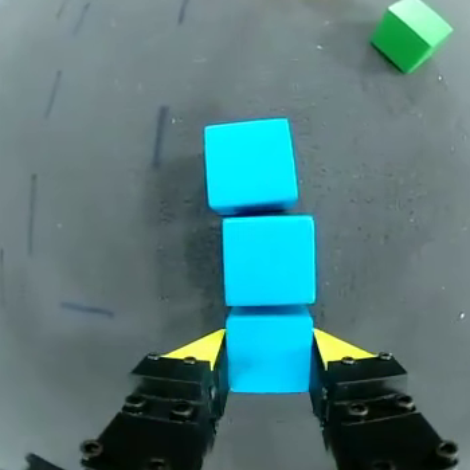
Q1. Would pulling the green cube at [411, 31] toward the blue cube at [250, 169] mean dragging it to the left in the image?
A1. Yes.

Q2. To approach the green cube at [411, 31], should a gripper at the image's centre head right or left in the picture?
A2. Right.

